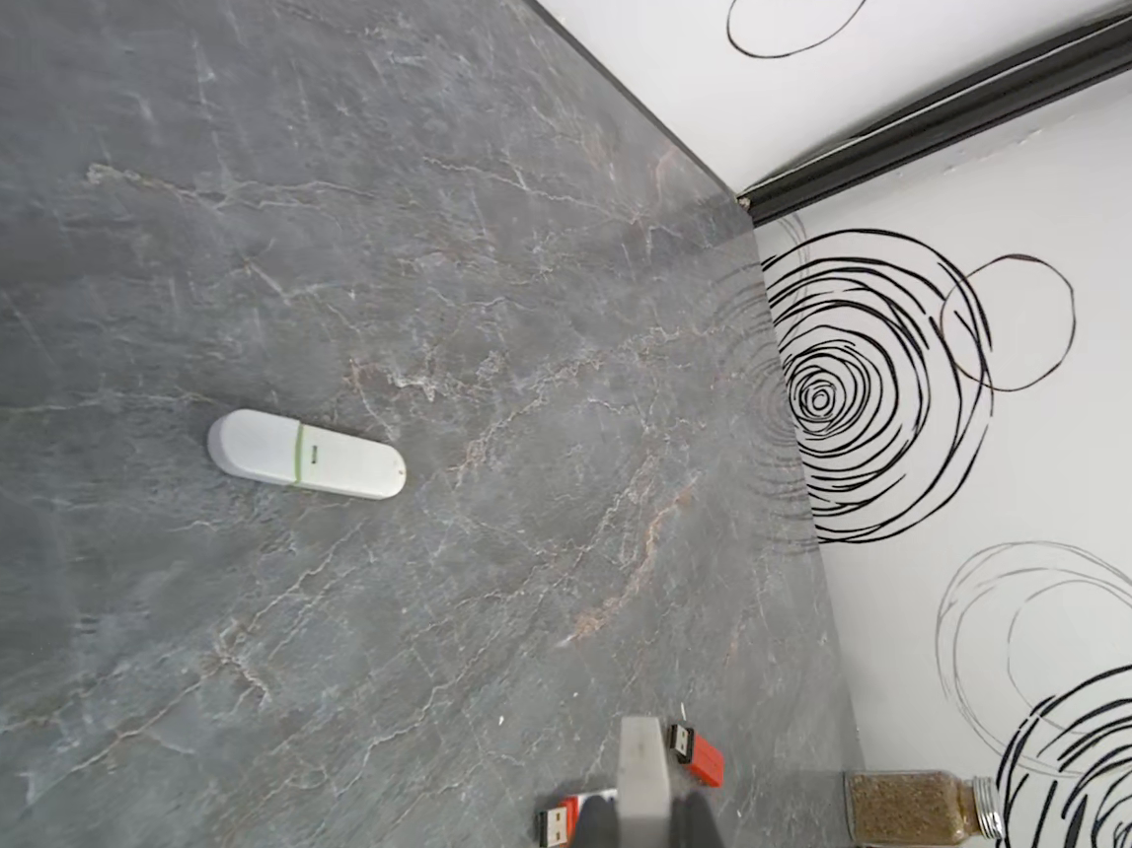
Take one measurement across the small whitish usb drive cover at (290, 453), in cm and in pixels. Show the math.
Physical size ≈ 5.9 cm
Opposite edges: (208, 434), (405, 480)
Size in pixels = √((405 − 208)² + (480 − 434)²) = 202 px
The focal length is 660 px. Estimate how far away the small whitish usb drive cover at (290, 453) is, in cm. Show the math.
Depth = focal length × physical size ÷ size in pixels = 660 × 5.9 ÷ 202 = 19.3 cm
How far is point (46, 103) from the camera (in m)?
0.16
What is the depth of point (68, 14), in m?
0.17
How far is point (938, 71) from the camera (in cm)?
63.8
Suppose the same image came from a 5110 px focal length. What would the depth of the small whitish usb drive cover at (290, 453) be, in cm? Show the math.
Depth = focal length × physical size ÷ size in pixels = 5110 × 5.9 ÷ 202 = 149.3 cm
